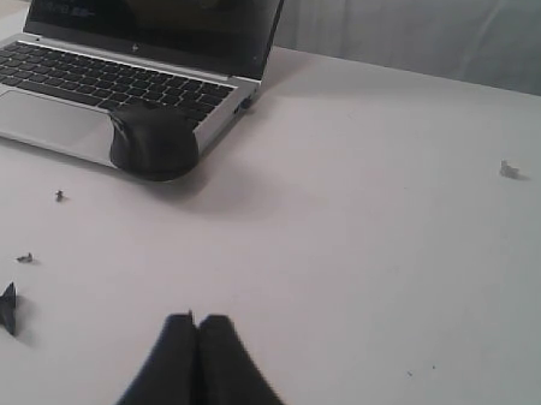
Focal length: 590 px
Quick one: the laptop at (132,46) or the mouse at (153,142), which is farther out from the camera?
the laptop

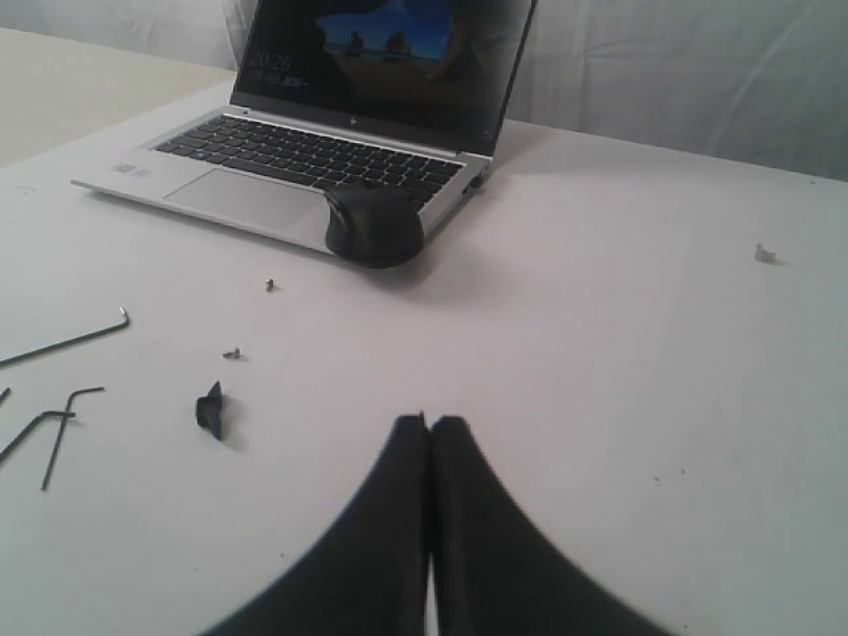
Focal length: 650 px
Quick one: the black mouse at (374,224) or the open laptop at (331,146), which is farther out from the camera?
the open laptop

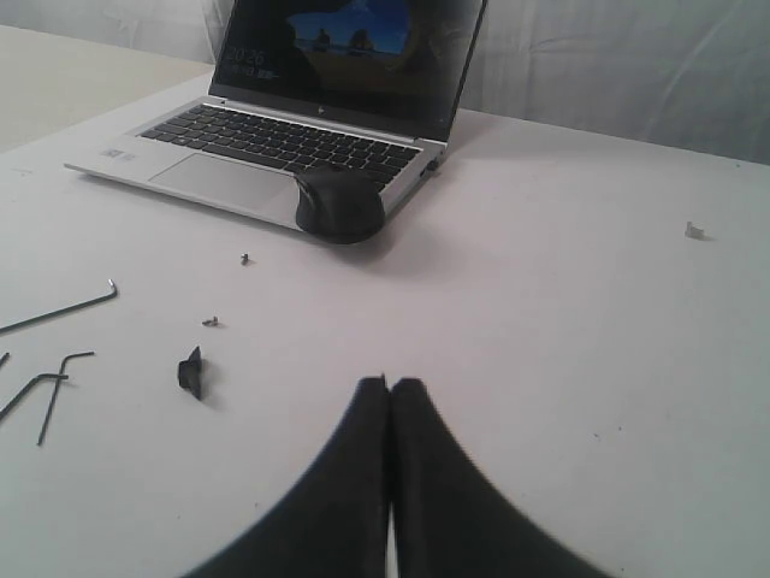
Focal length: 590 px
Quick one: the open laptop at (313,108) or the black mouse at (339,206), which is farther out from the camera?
the open laptop

